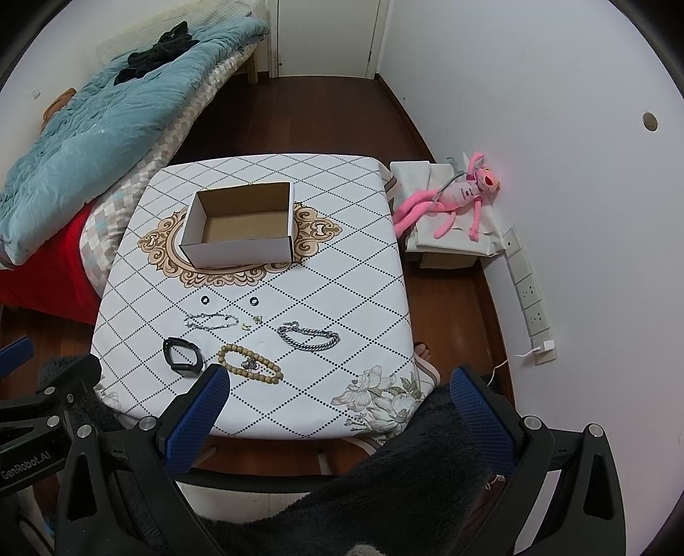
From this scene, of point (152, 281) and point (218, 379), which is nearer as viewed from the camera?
point (218, 379)

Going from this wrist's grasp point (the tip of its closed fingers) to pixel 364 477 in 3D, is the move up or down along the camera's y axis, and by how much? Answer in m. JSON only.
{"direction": "down", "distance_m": 0.185}

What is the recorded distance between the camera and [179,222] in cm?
44.2

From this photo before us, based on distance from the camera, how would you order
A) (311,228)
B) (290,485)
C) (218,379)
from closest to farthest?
(218,379), (290,485), (311,228)

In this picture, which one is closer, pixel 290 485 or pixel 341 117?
pixel 290 485

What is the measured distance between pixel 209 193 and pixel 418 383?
469 millimetres

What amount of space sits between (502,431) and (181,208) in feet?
1.94

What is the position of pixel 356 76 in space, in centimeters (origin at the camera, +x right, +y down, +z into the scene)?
(15.1, -190.1, 177.0)

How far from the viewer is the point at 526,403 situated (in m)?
0.64

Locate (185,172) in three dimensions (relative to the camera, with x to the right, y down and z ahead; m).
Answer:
(-0.367, -0.281, 0.503)

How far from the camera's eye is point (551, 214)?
0.53 metres

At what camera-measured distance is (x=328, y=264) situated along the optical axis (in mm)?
431

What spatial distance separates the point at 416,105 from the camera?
48.43 inches

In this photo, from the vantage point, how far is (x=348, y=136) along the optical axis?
1.31 m

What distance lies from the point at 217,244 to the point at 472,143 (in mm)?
991

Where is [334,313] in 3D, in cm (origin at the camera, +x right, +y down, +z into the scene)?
(-0.7, 3.4, 39.6)

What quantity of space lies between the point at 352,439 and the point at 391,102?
2.06 metres

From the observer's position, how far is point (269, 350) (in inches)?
14.27

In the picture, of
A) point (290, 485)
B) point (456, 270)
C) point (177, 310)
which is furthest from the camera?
point (456, 270)

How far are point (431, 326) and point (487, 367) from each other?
0.27m

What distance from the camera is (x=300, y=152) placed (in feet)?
3.97

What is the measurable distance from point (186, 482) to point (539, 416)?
35.82 inches

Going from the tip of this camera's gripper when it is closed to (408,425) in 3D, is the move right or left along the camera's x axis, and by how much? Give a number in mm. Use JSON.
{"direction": "right", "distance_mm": 100}

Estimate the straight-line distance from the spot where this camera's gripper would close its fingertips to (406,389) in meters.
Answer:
0.27

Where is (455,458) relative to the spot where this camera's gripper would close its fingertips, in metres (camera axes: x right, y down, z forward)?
(0.128, 0.151, 0.102)

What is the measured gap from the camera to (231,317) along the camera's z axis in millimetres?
376
